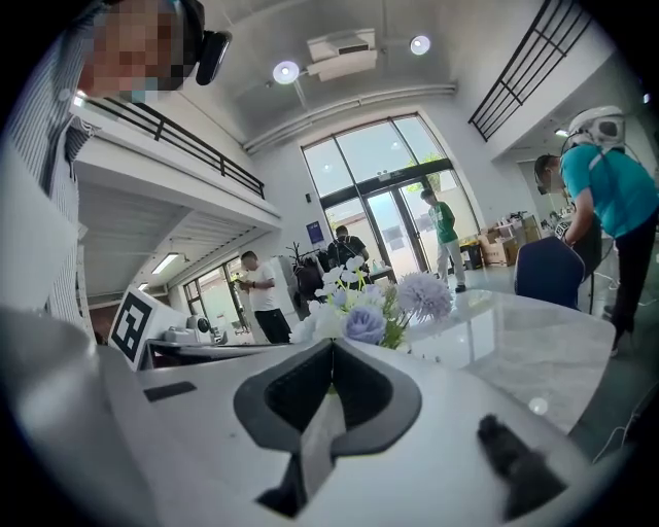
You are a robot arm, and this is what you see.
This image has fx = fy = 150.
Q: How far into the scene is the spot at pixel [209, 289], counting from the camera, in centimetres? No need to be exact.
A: I'd say 421 cm.
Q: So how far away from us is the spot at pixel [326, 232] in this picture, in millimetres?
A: That's 3351 mm.
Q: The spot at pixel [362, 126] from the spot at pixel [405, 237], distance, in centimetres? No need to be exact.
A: I'd say 329 cm.
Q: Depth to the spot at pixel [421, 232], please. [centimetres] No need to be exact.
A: The camera is 328 cm from the spot at pixel [421, 232].
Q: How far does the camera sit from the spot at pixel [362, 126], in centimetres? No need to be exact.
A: Approximately 342 cm.
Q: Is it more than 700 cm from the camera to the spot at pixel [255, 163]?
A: no
